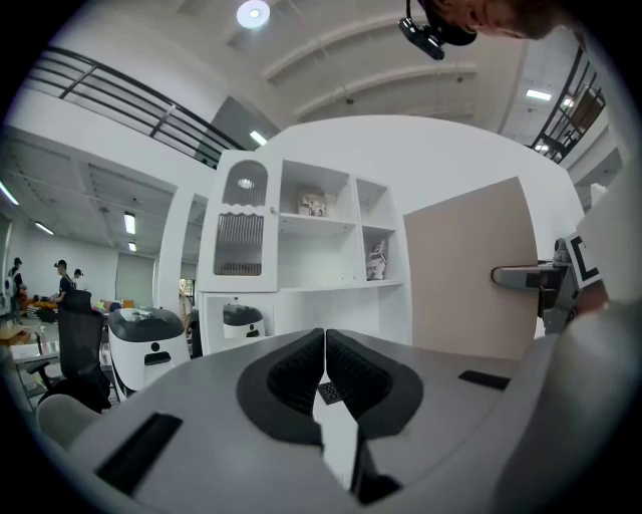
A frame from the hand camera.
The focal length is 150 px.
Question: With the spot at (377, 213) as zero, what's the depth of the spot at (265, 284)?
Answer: About -47.4 cm

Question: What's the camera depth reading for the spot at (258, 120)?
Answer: About 254.1 cm

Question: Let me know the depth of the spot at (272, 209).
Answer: About 59.5 cm

